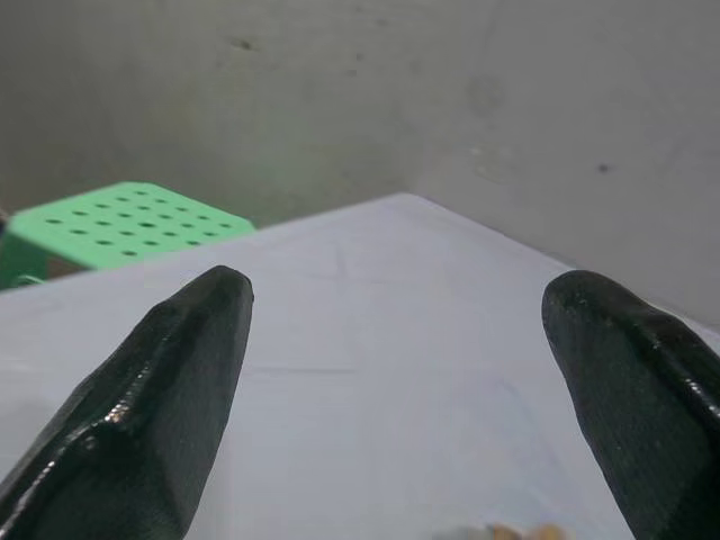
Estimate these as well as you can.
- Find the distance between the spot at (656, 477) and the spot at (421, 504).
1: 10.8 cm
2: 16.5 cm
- 2
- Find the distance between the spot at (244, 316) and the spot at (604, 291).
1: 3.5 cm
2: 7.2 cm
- 2
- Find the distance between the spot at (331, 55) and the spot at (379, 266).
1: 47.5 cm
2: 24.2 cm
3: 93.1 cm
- 1
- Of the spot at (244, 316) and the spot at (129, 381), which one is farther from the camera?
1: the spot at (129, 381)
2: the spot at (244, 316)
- 2
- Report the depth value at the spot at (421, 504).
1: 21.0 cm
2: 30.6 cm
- 1
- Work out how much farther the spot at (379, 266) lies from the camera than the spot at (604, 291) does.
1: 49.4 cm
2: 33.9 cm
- 2
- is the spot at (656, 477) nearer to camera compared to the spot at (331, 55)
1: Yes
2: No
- 1
